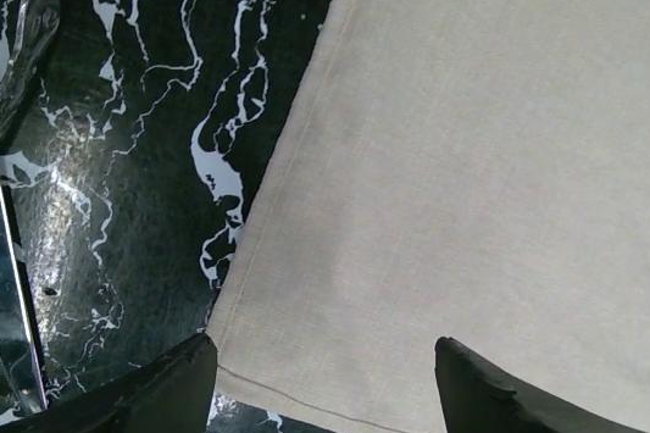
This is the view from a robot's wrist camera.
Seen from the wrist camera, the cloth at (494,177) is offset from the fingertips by 82mm right.
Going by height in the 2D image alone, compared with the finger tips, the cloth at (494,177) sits higher.
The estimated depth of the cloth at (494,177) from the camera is 241mm.
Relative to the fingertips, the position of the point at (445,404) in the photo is lower.
